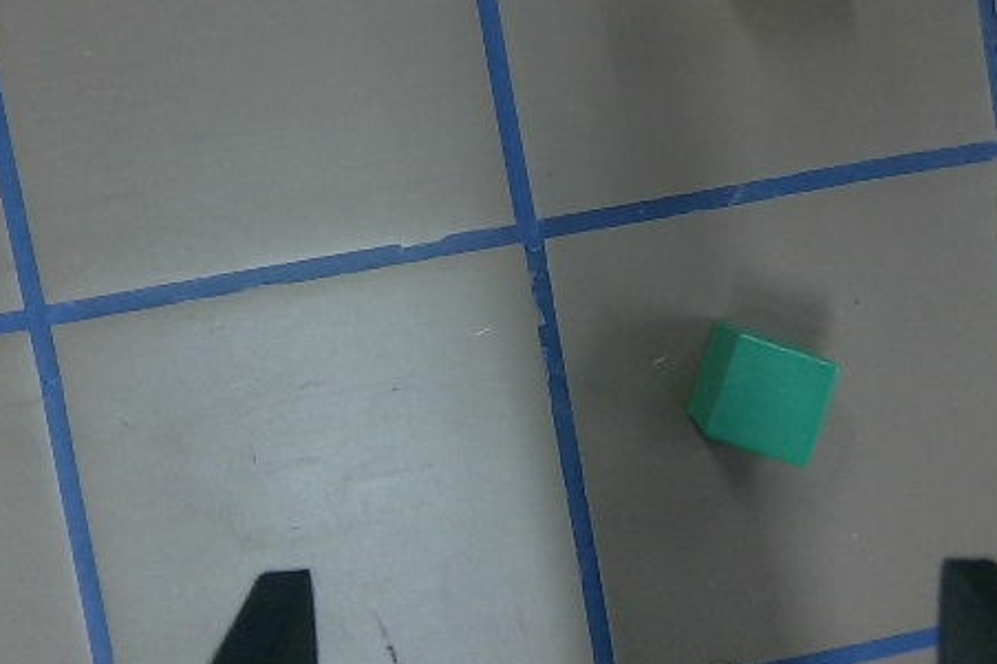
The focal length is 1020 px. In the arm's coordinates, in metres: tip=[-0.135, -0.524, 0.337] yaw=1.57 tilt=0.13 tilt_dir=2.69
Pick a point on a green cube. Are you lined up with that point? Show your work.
Green cube: pixel (762, 398)
Spot straight below the gripper: (533, 341)
Gap right in the image ≈ 0.099 m
Gap up in the image ≈ -0.022 m
Image right, in the arm's axes = (cos(yaw), sin(yaw)) = (cos(1.57), sin(1.57)) = (0.001, 1.000)
Image up, in the arm's axes = (-sin(yaw), cos(yaw)) = (-1.000, 0.001)
Move = gap right × image right + gap up × image up = 0.099 × (0.001, 1.000) + (-0.022) × (-1.000, 0.001) = (0.022, 0.099) m
New position = tip + move = (-0.135, -0.524) + (0.022, 0.099) = (-0.113, -0.425) m
Length of the move = √(0.022² + 0.099²) = 0.101 m
Lined up (within 0.02 m)? 0.101 ≥ 0.02, so no
